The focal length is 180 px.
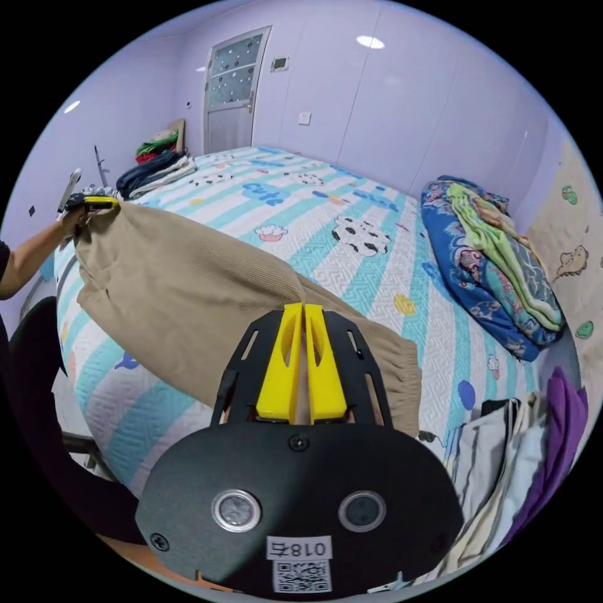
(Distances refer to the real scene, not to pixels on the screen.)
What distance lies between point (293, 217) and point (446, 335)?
492mm

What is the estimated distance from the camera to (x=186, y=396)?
18.2cm

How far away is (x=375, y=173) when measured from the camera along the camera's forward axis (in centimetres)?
96.0

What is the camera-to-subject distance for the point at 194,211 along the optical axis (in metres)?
0.43

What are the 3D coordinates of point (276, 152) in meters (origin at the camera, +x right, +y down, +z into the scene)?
(-0.214, -1.197, 1.064)

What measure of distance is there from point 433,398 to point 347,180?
1089 mm

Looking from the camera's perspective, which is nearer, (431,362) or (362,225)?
(431,362)

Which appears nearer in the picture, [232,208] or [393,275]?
[393,275]

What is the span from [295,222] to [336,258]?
162mm

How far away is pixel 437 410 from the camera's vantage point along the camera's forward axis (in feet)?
0.72

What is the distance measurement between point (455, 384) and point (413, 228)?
0.63 metres

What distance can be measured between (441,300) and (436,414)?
0.29m

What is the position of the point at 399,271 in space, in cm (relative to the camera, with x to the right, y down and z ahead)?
(24.5, -9.1, 40.7)

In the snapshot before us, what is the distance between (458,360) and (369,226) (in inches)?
17.85

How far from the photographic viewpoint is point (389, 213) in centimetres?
64.8

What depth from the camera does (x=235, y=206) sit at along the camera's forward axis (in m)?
0.47

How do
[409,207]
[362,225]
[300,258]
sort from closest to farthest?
[300,258] → [362,225] → [409,207]

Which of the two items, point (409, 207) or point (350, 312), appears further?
point (409, 207)

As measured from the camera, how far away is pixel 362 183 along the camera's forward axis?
884 mm

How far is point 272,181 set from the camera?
24.82 inches

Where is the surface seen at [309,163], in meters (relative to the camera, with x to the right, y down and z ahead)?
(0.039, -0.961, 0.964)

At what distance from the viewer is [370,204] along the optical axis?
66.9 centimetres

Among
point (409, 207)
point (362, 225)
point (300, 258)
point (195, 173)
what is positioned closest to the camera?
point (300, 258)
